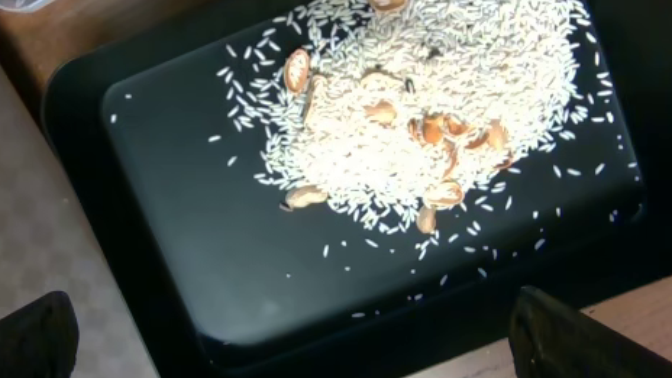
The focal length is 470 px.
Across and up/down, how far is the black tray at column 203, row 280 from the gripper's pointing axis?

43 mm left and 89 mm down

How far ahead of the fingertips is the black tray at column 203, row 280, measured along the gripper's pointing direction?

126 mm

